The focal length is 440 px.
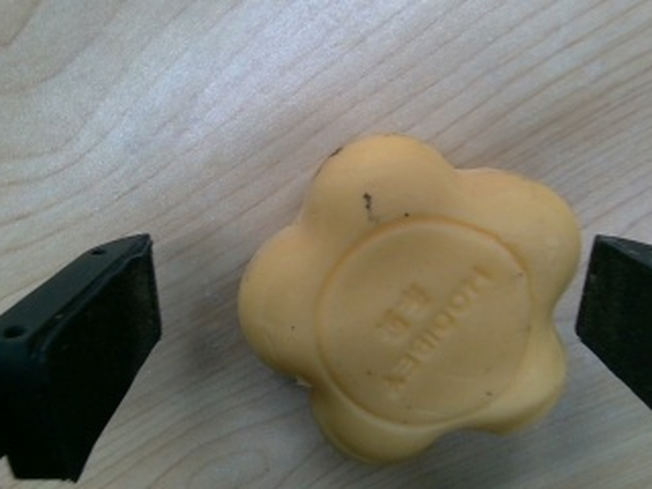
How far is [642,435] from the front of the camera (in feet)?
0.40

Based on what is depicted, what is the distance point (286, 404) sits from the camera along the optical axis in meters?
0.12

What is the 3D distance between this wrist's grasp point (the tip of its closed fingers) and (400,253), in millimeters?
37

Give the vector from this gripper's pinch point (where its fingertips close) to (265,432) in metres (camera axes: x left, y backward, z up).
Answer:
(0.025, -0.008, -0.049)

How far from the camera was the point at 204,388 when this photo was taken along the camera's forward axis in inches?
4.60

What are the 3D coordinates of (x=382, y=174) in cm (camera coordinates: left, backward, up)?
(-0.9, -7.5, 1.2)

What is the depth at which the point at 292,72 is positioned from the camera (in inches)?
3.97

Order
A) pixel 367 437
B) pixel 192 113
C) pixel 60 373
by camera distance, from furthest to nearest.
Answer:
pixel 192 113 → pixel 367 437 → pixel 60 373

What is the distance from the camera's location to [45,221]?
108 mm

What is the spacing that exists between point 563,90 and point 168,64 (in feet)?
0.30

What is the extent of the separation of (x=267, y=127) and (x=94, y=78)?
1.62 inches

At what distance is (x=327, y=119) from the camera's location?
103 mm

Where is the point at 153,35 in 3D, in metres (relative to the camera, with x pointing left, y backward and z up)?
(0.039, -0.099, 0.047)

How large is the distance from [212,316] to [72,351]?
0.05 m

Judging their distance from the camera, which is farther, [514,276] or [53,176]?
[53,176]

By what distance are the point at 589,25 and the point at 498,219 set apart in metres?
0.06

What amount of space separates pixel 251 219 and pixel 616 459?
0.392ft

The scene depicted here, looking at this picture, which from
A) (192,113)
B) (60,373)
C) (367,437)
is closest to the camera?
(60,373)

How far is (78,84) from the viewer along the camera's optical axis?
0.10 metres

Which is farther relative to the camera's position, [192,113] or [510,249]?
[192,113]

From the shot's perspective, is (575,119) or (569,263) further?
(575,119)

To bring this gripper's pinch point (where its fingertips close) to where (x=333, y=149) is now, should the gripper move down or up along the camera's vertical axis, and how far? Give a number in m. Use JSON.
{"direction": "up", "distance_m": 0.024}

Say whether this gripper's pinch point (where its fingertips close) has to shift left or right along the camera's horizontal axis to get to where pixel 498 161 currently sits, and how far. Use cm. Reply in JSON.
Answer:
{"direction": "right", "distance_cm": 3.2}

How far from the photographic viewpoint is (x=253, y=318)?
3.17 inches

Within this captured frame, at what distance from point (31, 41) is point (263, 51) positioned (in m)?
0.05

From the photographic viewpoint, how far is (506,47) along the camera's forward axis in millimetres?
100

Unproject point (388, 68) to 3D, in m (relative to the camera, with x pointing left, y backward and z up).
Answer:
(-0.014, -0.101, 0.040)
